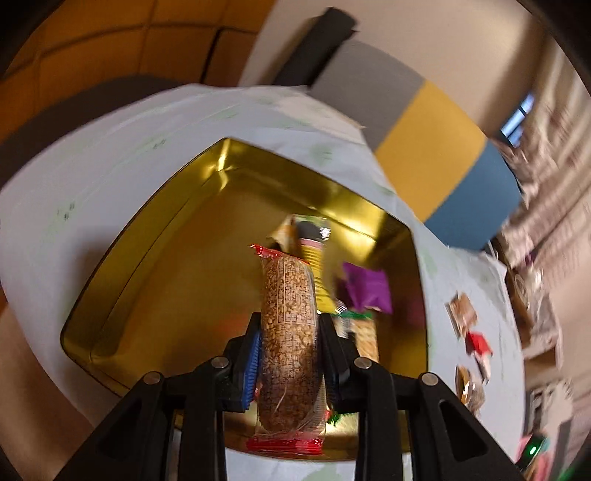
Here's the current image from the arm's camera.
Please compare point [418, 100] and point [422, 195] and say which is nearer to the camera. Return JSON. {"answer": "point [418, 100]"}
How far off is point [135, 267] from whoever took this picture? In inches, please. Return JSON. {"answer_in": 6.4}
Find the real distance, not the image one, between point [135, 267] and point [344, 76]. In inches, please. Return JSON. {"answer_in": 38.9}
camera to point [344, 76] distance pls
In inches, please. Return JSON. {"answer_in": 27.2}
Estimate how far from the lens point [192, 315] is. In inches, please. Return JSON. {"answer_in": 6.7}
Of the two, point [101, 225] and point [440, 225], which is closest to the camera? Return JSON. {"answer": "point [101, 225]"}
